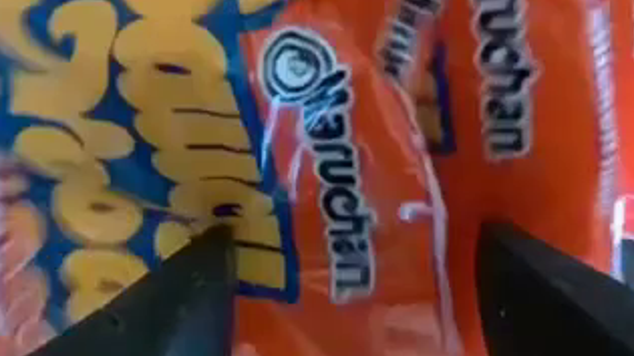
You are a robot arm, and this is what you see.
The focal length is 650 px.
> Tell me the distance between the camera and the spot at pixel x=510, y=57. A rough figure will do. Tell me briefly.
Estimated at 98 mm.
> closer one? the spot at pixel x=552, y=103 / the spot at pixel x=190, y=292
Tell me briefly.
Looks like the spot at pixel x=190, y=292.
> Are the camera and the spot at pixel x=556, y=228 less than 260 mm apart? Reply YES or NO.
YES
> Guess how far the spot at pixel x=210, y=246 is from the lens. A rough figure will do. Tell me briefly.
96 mm or so.
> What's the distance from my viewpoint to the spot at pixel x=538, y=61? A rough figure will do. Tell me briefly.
Maybe 98 mm.
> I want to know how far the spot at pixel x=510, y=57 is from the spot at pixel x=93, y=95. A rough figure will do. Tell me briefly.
Straight line: 65 mm.
